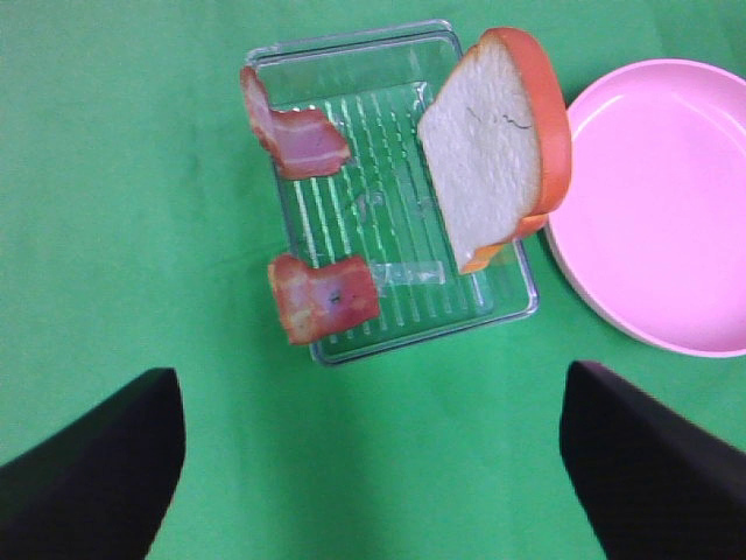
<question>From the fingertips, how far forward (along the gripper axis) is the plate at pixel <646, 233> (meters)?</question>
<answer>0.280</answer>
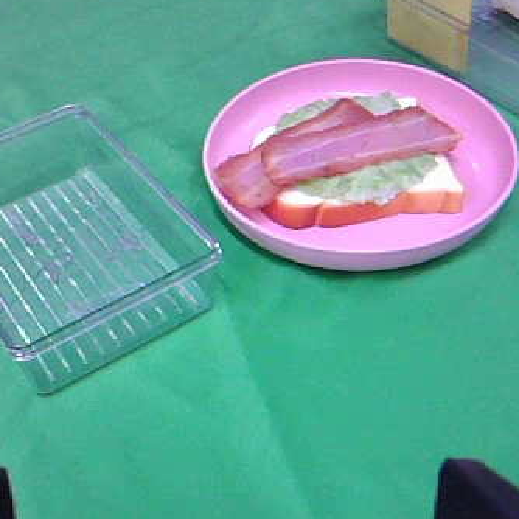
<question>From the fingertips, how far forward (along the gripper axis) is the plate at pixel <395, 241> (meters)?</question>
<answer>0.381</answer>
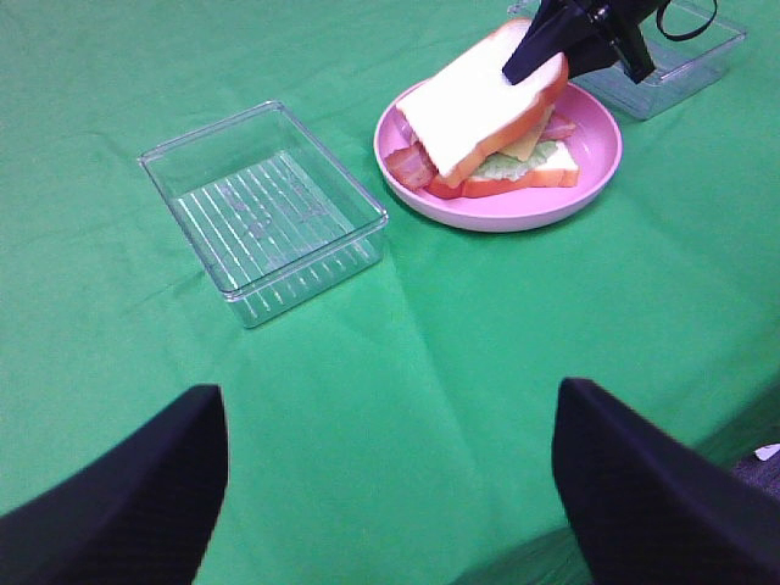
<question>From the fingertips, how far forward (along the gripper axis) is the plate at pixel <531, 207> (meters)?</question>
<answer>0.381</answer>
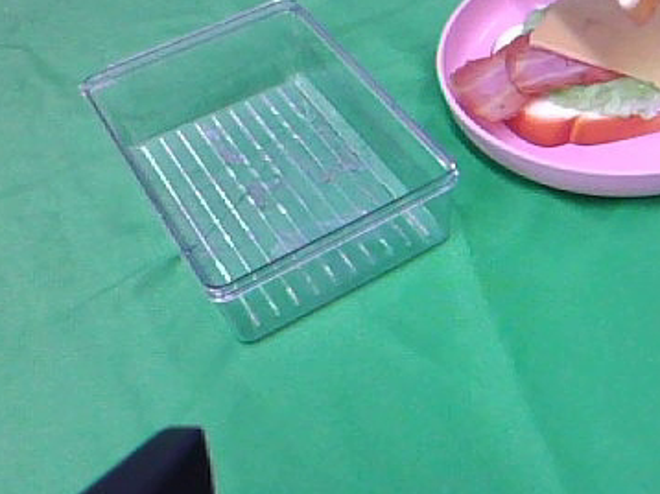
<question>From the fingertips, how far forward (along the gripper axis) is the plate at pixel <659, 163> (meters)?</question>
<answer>0.381</answer>
